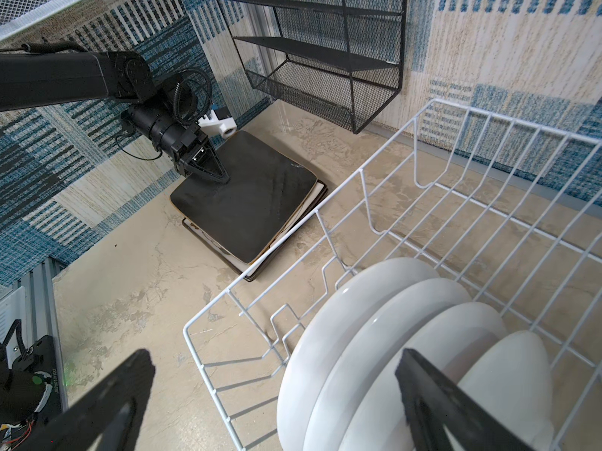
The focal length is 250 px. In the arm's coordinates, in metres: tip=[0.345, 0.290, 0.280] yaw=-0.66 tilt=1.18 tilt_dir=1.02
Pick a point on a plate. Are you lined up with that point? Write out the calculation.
Plate: at (363, 295)
Going straight down, the gripper lands at: (311, 401)
Gap right in the picture ≈ 0.045 m
Gap up in the picture ≈ 0.054 m
Picture right, in the arm's axes = (cos(yaw), sin(yaw)) = (cos(-0.66), sin(-0.66)) = (0.790, -0.613)
Picture up, in the arm's axes = (-sin(yaw), cos(yaw)) = (0.613, 0.790)
Move = gap right · picture right + gap up · picture up = 0.045 · (0.790, -0.613) + 0.054 · (0.613, 0.790) = (0.069, 0.015) m
Target = tip + move = (0.345, 0.290) + (0.069, 0.015) = (0.414, 0.305) m
Distance to move = √(0.069² + 0.015²) = 0.071 m
Lined up (within 0.02 m)? 0.071 ≥ 0.02, so no
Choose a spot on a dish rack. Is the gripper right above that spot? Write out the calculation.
Dish rack: at (536, 249)
Going straight down, the gripper lands at: (311, 401)
Gap right in the picture ≈ 0.286 m
Gap up in the picture ≈ 0.159 m
Picture right, in the arm's axes = (cos(yaw), sin(yaw)) = (cos(-0.66), sin(-0.66)) = (0.790, -0.613)
Picture up, in the arm's axes = (-sin(yaw), cos(yaw)) = (0.613, 0.790)
Move = gap right · picture right + gap up · picture up = 0.286 · (0.790, -0.613) + 0.159 · (0.613, 0.790) = (0.323, -0.050) m
Target = tip + move = (0.345, 0.290) + (0.323, -0.050) = (0.668, 0.240) m
Distance to move = √(0.323² + (-0.050)²) = 0.327 m
Lined up (within 0.02 m)? 0.327 ≥ 0.02, so no
